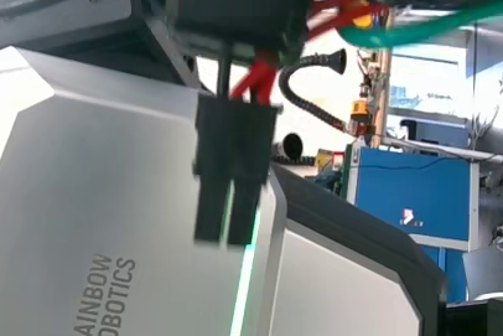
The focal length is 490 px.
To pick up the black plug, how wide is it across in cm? Approx. 1.2 cm.
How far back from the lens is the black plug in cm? Approx. 8.1 cm.
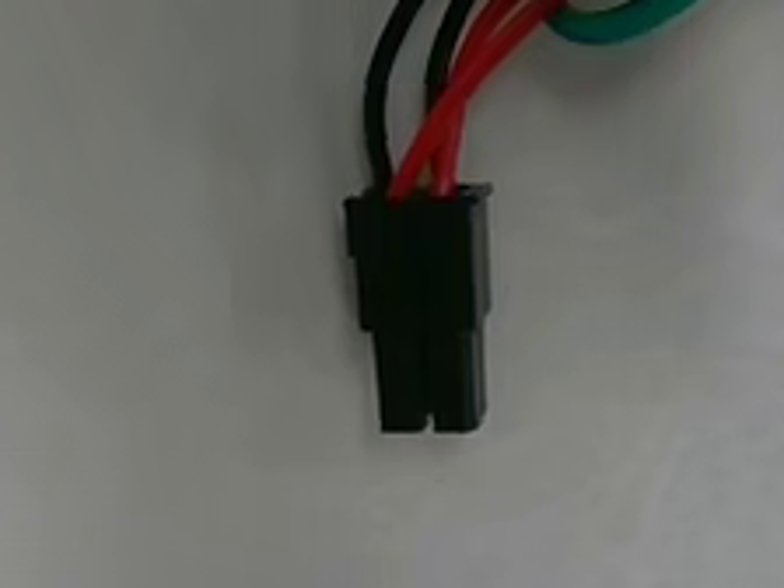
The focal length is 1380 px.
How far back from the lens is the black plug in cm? Approx. 14.4 cm.
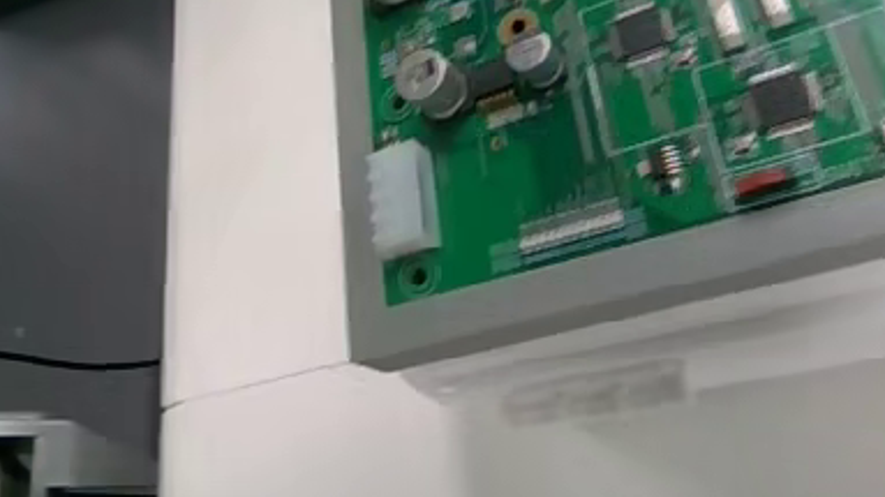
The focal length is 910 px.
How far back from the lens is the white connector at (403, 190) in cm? Approx. 19.8 cm.
